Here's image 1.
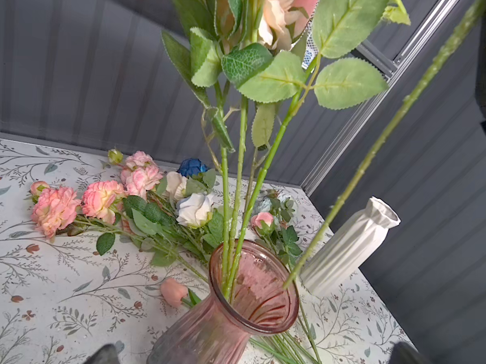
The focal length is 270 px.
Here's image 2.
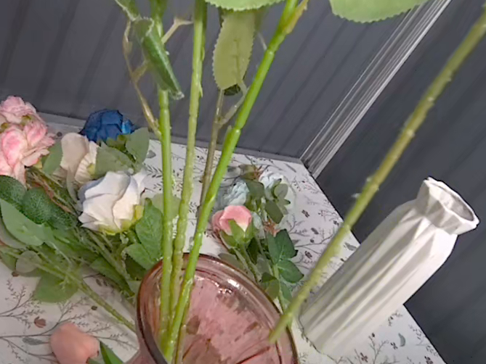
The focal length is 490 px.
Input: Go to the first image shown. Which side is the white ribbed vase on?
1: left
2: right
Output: 2
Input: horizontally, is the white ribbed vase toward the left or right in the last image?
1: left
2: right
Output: 2
